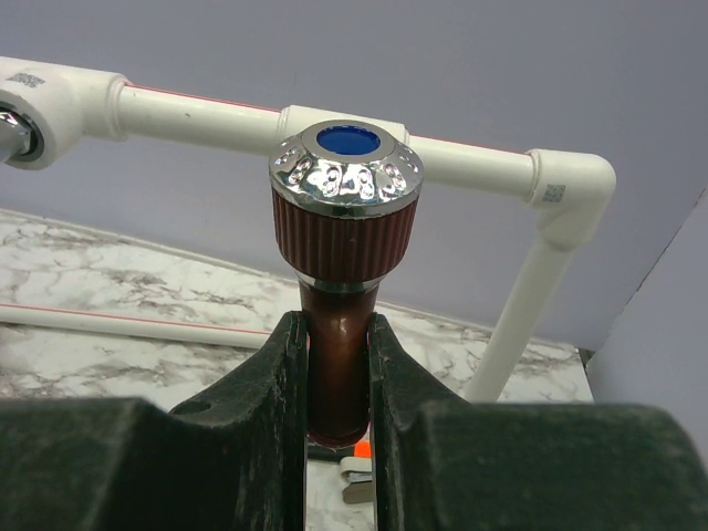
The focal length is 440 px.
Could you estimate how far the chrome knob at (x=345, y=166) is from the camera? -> 3.8 inches.
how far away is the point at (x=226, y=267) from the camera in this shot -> 28.9 inches.
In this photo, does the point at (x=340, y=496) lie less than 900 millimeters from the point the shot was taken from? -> Yes.
